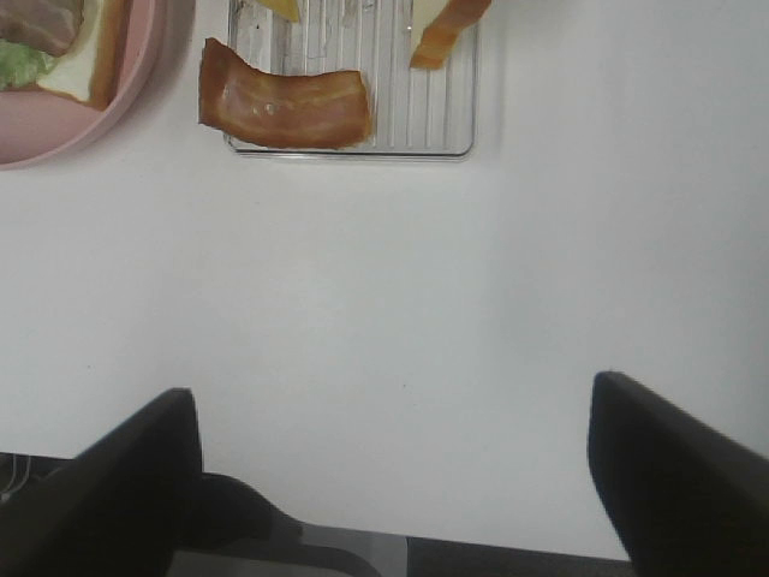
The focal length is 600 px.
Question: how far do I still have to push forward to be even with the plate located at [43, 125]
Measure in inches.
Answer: 11.4 in

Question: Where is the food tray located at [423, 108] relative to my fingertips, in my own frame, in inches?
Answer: 1.1 in to the right; 1.3 in up; 10.5 in forward

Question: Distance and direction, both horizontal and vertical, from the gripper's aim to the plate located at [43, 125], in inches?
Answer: 8.2 in to the left; 0.7 in up

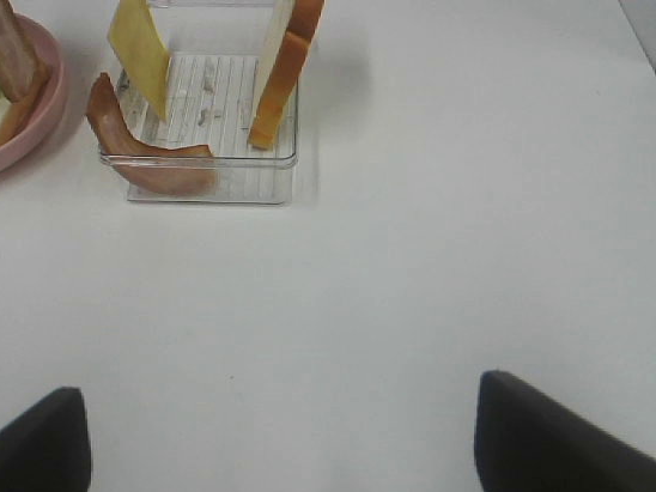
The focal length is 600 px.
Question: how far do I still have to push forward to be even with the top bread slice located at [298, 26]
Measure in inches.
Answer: 11.9 in

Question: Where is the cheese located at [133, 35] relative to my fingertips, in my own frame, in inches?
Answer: 3.8 in to the left; 2.8 in up; 15.2 in forward

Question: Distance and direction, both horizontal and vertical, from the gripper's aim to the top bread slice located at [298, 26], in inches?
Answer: 0.9 in to the right; 3.0 in up

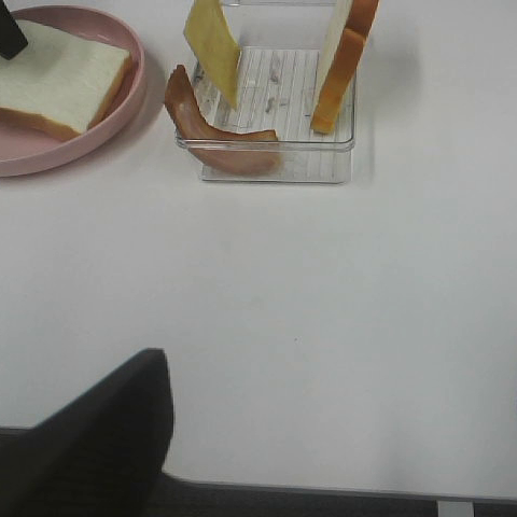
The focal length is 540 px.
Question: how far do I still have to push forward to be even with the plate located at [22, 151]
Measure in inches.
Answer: 13.6 in

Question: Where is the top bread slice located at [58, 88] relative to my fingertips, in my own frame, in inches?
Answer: 8.9 in to the left; 1.0 in up; 14.9 in forward

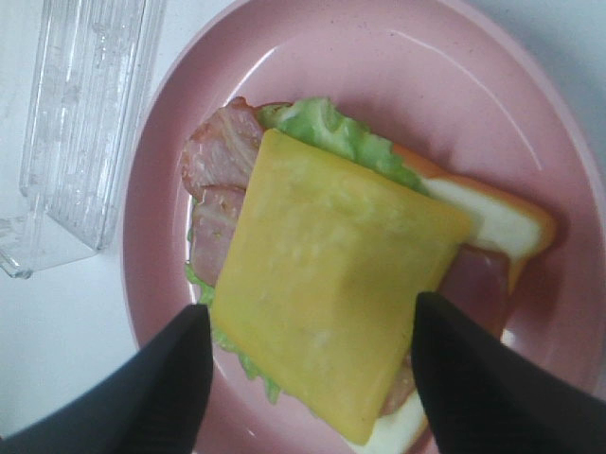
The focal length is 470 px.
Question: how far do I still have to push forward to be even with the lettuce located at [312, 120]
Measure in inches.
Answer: 2.7 in

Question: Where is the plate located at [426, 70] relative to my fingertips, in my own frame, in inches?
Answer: 1.7 in to the right; 2.3 in up; 2.7 in forward

